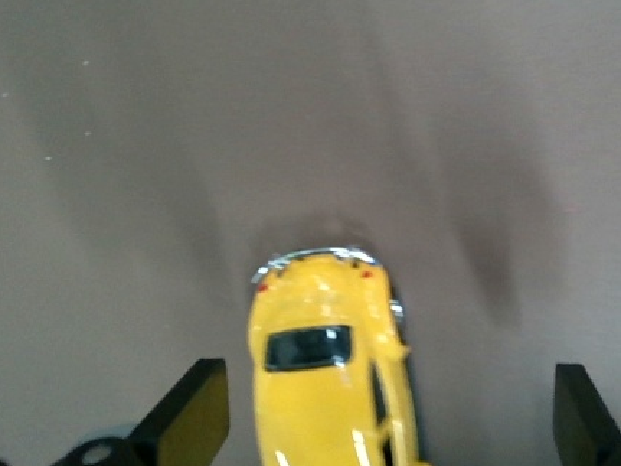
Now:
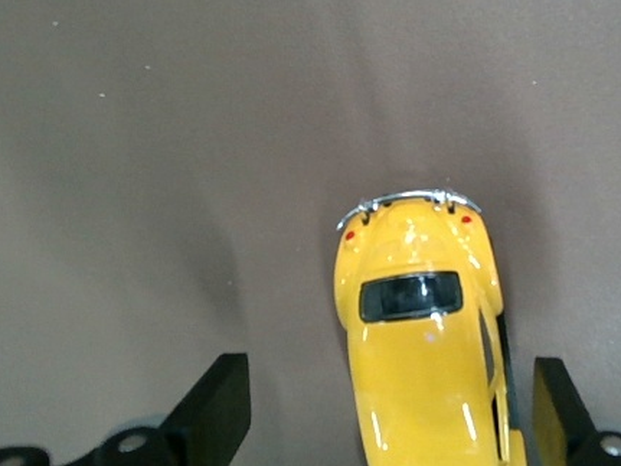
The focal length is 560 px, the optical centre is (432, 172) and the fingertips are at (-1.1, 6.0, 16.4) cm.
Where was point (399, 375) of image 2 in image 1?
[296, 419]
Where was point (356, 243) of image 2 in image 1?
[268, 295]
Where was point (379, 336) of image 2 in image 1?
[279, 384]
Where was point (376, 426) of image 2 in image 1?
[281, 462]
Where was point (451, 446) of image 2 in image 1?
out of view
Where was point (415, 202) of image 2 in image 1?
[323, 258]
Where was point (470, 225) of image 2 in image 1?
[370, 280]
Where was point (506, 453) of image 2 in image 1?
out of view
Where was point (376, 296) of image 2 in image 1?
[279, 348]
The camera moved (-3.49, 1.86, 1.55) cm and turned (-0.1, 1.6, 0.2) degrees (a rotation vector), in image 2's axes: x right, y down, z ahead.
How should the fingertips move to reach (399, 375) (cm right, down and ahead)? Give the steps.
In image 1: (296, 419)
Lens distortion: small
Without the rotation = (296, 419) rotated by (0.1, -1.6, -0.2) degrees = (280, 420)
Disparity in x = 280 − 399 = -119 px
Pixels from centre = 280 − 432 = -152 px
Depth = (focal length × move right − pixels from centre × move ahead) ÷ disparity = (560 × (-3.49) − (-152) × 1.55) ÷ (-119) = (-1954.4 − (-235.6)) ÷ (-119) = -1718.8 ÷ (-119) = 14.4 cm
Right of the camera = (x − centre x) × depth ÷ focal length = (399 − 432) × 14.4 ÷ 560 = -0.8 cm
Down from the camera = (y − centre y) × depth ÷ focal length = (375 − 172) × 14.4 ÷ 560 = 5.2 cm
Offset = (right, down, depth) − fingertips = (-0.8, 5.2, 14.4) − (-1.1, 6.0, 16.4) = (0.3, -0.8, -2.0) cm
Would the fingertips close on that exact spot? yes
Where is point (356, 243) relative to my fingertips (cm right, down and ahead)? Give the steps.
In image 1: (268, 295)
Lens distortion: small
Without the rotation = (268, 295) rotated by (0.1, -1.6, -0.2) degrees = (251, 296)
Disparity in x = 251 − 356 = -105 px
Pixels from centre = 251 − 432 = -181 px
Depth = (focal length × move right − pixels from centre × move ahead) ÷ disparity = (560 × (-3.49) − (-181) × 1.55) ÷ (-105) = (-1954.4 − (-280.55)) ÷ (-105) = -1673.85 ÷ (-105) = 15.9 cm
Right of the camera = (x − centre x) × depth ÷ focal length = (356 − 432) × 15.9 ÷ 560 = -2.2 cm
Down from the camera = (y − centre y) × depth ÷ focal length = (243 − 172) × 15.9 ÷ 560 = 2.0 cm
Offset = (right, down, depth) − fingertips = (-2.2, 2.0, 15.9) − (-1.1, 6.0, 16.4) = (-1.1, -4.0, -0.5) cm
Would the fingertips close on that exact spot? no
